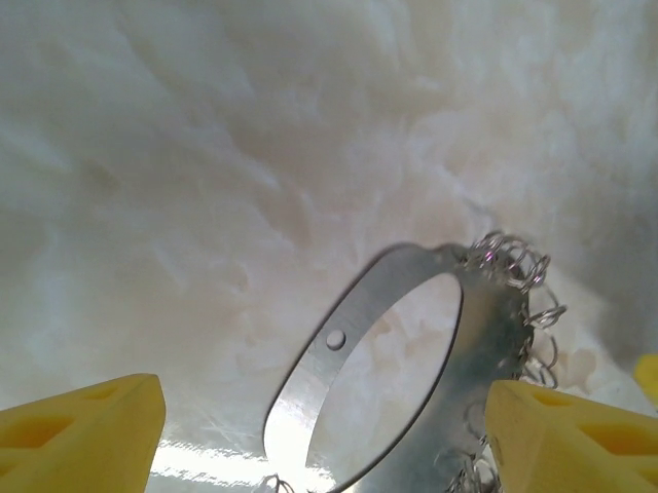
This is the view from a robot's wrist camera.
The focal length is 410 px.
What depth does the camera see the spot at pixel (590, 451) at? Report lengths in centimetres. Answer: 6 centimetres
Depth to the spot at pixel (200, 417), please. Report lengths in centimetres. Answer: 15 centimetres
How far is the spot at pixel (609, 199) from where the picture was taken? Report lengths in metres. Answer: 0.24 metres
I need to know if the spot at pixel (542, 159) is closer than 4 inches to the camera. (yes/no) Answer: no
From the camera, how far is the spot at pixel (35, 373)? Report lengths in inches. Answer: 5 inches
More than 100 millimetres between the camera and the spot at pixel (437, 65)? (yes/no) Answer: yes
